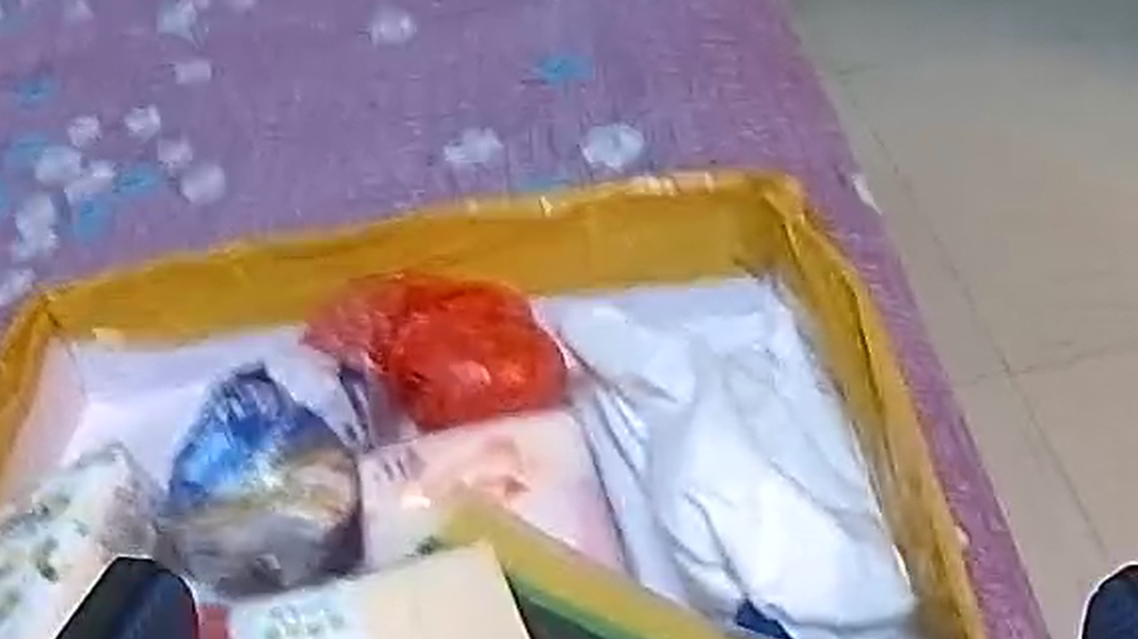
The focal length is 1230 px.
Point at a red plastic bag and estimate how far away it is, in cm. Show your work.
Pixel: (461, 351)
Edges: (342, 360), (549, 337)
Span in pixels = √((549 − 342)² + (360 − 337)²) = 208 px
Actual span ≈ 5.4 cm
Depth = focal length × actual span ÷ span in pixels = 1230 × 5.4 ÷ 208 = 31.9 cm
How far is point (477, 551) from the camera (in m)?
0.208
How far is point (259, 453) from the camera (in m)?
0.277
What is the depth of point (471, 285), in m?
0.328
